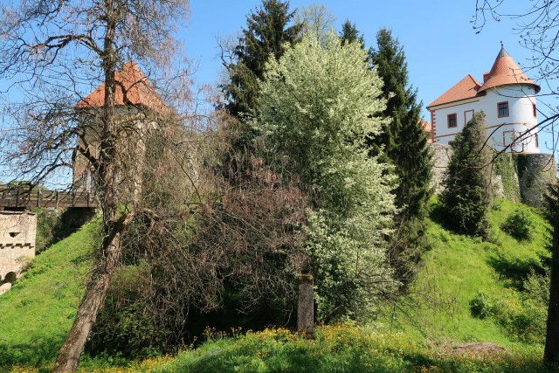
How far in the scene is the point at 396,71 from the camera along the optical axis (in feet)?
63.2

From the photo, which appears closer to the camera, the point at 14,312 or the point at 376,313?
the point at 376,313

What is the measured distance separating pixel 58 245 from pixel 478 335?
20749 mm

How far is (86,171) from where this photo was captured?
8.76 meters

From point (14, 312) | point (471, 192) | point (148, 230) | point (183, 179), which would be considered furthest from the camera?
point (471, 192)

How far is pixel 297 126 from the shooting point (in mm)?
15445

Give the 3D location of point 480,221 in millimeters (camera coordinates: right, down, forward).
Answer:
(9771, 1696, 21672)

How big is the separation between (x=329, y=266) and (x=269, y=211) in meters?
2.40

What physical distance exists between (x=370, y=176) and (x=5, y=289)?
58.9ft

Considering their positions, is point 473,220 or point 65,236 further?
point 65,236

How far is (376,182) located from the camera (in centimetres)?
1495

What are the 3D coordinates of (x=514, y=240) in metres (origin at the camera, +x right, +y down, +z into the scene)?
(11.84, 2.73, 22.55)

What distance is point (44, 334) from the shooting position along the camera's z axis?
14609 millimetres

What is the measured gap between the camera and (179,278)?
1010cm

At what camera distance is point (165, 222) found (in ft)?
30.6

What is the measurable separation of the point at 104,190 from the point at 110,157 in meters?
0.67

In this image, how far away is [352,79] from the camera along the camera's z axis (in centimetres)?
1562

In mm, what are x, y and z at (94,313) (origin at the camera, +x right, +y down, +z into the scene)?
(-3665, 2513, 8859)

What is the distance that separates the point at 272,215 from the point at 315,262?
6.80 ft

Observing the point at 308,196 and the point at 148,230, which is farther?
the point at 308,196

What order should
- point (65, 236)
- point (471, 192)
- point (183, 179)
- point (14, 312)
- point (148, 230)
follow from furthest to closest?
point (65, 236), point (471, 192), point (14, 312), point (183, 179), point (148, 230)

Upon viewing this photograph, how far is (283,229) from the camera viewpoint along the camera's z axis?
12531 mm

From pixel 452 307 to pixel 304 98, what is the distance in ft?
30.4
